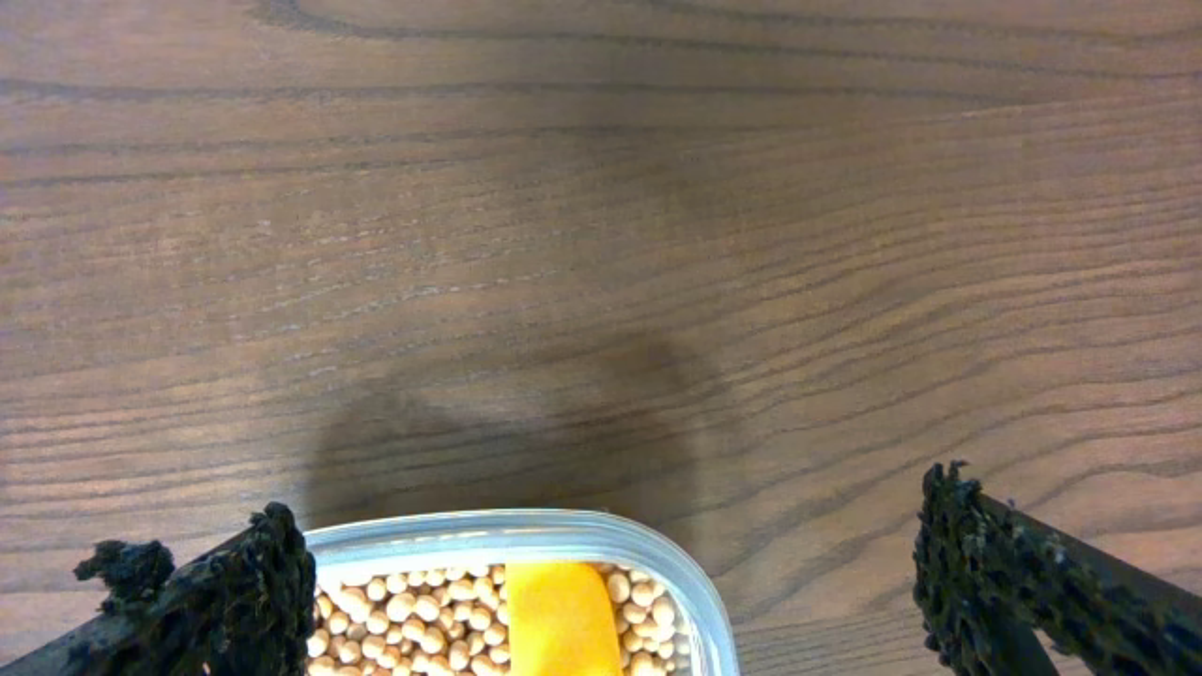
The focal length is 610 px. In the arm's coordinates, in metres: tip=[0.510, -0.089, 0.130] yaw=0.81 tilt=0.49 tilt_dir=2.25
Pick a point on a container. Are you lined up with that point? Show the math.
Container: at (498, 536)
Where the gripper would land: (572, 446)
Gap right in the picture ≈ -0.022 m
Gap up in the picture ≈ -0.015 m
Picture right, in the arm's axes = (cos(yaw), sin(yaw)) = (cos(0.81), sin(0.81)) = (0.689, 0.724)
Picture up, in the arm's axes = (-sin(yaw), cos(yaw)) = (-0.724, 0.689)
Move = gap right × picture right + gap up × picture up = -0.022 × (0.689, 0.724) + (-0.015) × (-0.724, 0.689) = (-0.004, -0.026) m
Target = tip + move = (0.510, -0.089) + (-0.004, -0.026) = (0.506, -0.115) m
Length of the move = √((-0.004)² + (-0.026)²) = 0.026 m
Lined up (within 0.02 m)? 0.026 ≥ 0.02, so no
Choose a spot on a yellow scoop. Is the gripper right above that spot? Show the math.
Yellow scoop: at (560, 611)
Where the gripper would land: (572, 446)
Gap right in the picture ≈ -0.004 m
Gap up in the picture ≈ -0.039 m
Picture right, in the arm's axes = (cos(yaw), sin(yaw)) = (cos(0.81), sin(0.81)) = (0.689, 0.724)
Picture up, in the arm's axes = (-sin(yaw), cos(yaw)) = (-0.724, 0.689)
Move = gap right × picture right + gap up × picture up = -0.004 × (0.689, 0.724) + (-0.039) × (-0.724, 0.689) = (0.025, -0.030) m
Target = tip + move = (0.510, -0.089) + (0.025, -0.030) = (0.535, -0.119) m
Length of the move = √(0.025² + (-0.030)²) = 0.039 m
Lined up (within 0.02 m)? 0.039 ≥ 0.02, so no
